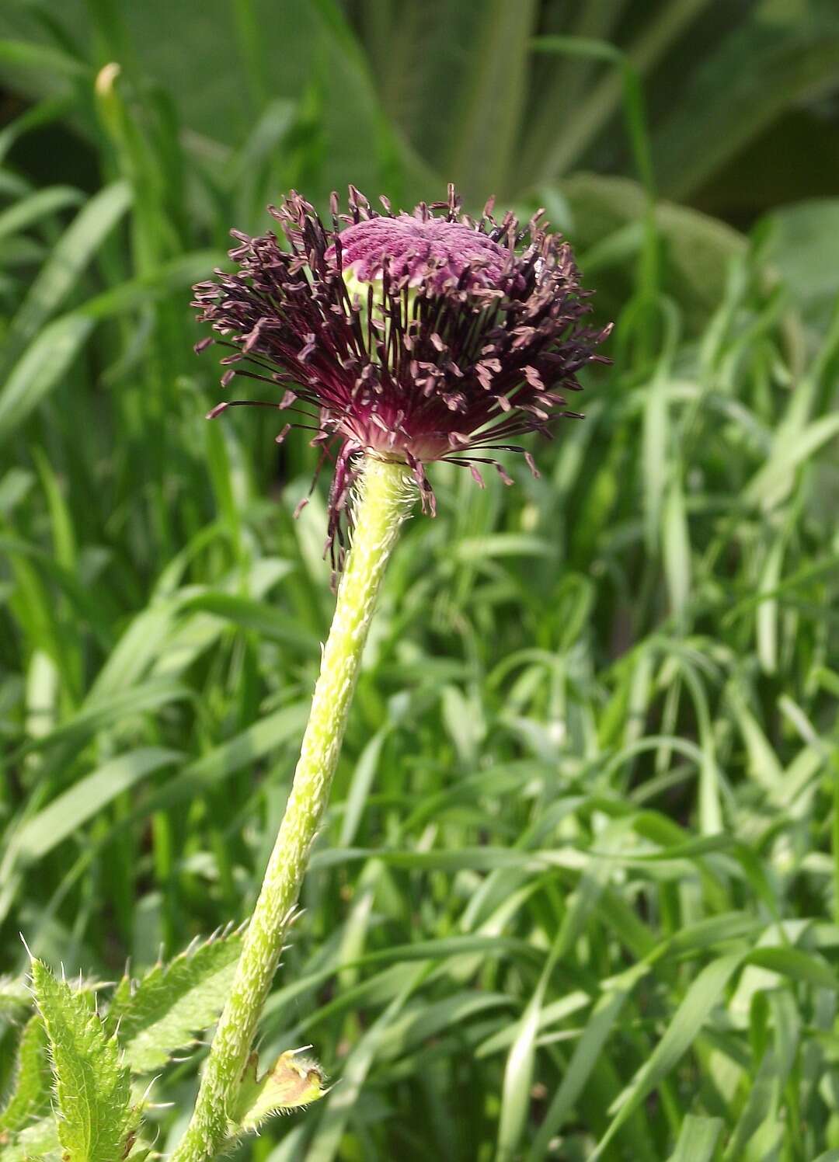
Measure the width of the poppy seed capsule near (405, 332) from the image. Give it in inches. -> 2 in
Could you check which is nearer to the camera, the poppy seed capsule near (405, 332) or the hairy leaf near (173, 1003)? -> The poppy seed capsule
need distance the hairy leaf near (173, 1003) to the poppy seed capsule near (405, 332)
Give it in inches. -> 4 in
